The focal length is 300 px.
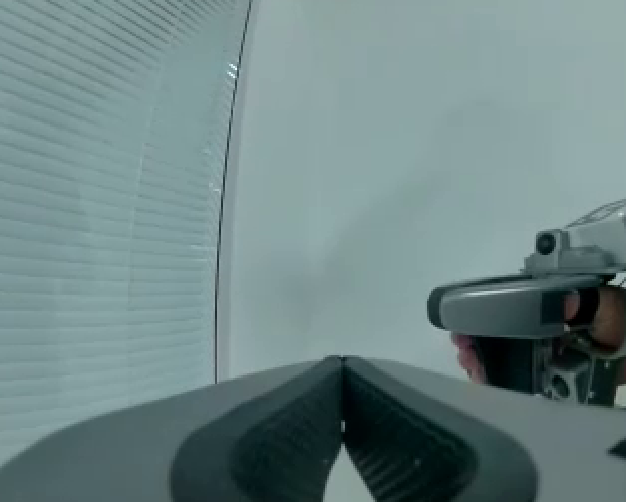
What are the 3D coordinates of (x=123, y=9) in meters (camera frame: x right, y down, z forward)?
(-0.353, -0.418, 0.394)

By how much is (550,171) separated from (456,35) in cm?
43.7

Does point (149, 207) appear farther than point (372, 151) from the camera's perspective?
No

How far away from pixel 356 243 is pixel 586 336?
1.969 feet

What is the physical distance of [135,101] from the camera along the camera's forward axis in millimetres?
445

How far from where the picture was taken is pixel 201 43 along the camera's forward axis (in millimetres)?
547

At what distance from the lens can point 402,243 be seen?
678mm

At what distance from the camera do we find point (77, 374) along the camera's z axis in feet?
1.24

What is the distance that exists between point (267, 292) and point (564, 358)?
23.28 inches

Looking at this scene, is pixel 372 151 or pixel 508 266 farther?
pixel 372 151

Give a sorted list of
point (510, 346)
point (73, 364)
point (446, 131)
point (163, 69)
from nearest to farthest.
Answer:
point (510, 346), point (73, 364), point (163, 69), point (446, 131)

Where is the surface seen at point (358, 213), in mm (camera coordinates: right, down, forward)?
(113, -92, 749)

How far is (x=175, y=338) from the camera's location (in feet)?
1.72

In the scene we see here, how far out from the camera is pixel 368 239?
0.73m

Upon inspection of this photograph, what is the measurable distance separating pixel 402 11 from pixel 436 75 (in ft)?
0.92

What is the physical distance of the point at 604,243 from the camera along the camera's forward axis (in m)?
0.16

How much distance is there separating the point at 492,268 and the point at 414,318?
20.2 centimetres

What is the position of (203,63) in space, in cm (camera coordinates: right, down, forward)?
(-24.3, -39.5, 55.8)

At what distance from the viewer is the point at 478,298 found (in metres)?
0.16

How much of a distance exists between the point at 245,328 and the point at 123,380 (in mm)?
259

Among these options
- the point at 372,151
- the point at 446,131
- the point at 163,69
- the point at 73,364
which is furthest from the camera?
the point at 372,151

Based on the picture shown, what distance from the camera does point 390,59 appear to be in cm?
72.0

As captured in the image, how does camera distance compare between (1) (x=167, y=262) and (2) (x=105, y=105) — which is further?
(1) (x=167, y=262)
